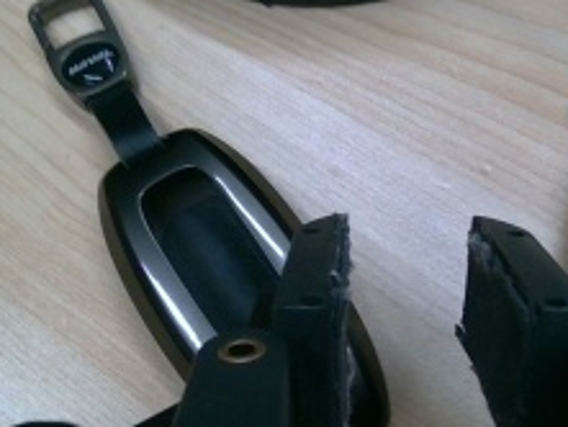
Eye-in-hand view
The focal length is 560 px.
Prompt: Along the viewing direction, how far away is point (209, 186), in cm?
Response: 13.6

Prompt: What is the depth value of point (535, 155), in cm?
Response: 14.8

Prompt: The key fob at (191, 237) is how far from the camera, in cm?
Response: 13.1

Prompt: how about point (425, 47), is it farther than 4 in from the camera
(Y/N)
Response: Y

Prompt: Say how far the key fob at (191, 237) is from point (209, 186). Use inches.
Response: 0.5

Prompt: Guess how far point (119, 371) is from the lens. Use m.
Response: 0.135

